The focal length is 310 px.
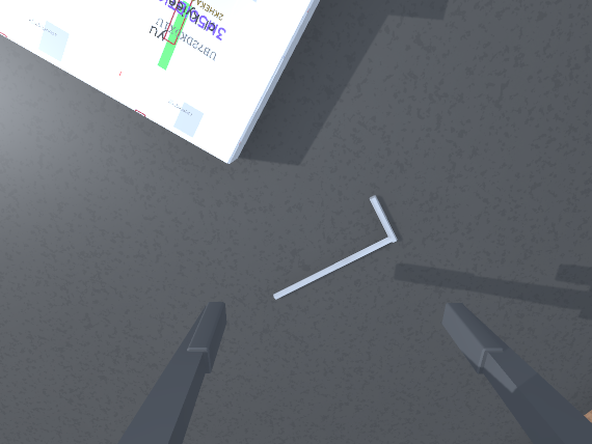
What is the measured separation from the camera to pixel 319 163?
0.178 m

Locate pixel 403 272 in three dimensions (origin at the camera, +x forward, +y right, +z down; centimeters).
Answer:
(20.1, 7.0, 3.3)

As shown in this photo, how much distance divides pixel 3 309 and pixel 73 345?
5.0 centimetres

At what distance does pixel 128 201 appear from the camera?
18.5 centimetres

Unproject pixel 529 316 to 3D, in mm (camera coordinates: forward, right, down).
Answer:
(212, 160, 65)

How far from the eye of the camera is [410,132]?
0.173 metres

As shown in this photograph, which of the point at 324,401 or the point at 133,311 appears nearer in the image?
the point at 133,311

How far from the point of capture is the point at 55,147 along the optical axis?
0.174m

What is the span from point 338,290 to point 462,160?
109 mm

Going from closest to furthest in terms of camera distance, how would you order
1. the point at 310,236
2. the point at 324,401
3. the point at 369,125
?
the point at 369,125 < the point at 310,236 < the point at 324,401

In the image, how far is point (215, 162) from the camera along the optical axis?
0.583ft

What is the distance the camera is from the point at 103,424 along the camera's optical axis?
243 millimetres

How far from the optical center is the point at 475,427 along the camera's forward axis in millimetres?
246

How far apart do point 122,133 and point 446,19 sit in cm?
18.0

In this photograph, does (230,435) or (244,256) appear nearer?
(244,256)

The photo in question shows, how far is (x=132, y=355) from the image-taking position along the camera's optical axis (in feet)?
0.725

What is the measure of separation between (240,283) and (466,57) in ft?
0.596
